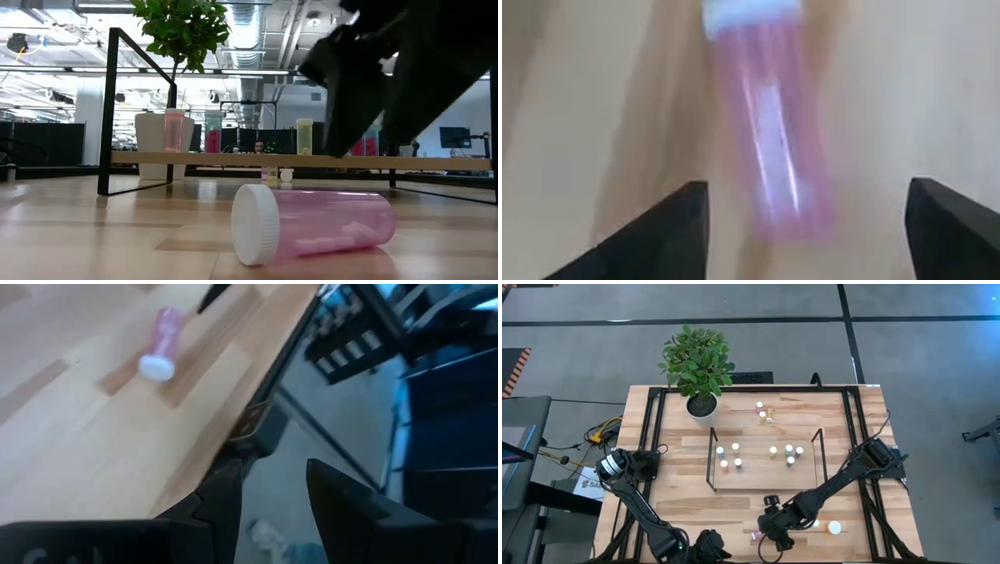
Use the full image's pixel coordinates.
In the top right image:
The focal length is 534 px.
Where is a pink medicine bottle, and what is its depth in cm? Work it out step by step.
Pixel: (771, 126)
Edges: (730, 115), (812, 103)
Apparent span = √((812 − 730)² + (115 − 103)²) = 83 px
Actual span ≈ 2.3 cm
Depth = focal length × actual span / apparent span = 534 × 2.3 / 83 = 14.8 cm
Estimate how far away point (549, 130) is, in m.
0.158
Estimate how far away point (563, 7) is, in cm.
16.2
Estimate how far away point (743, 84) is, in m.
0.147
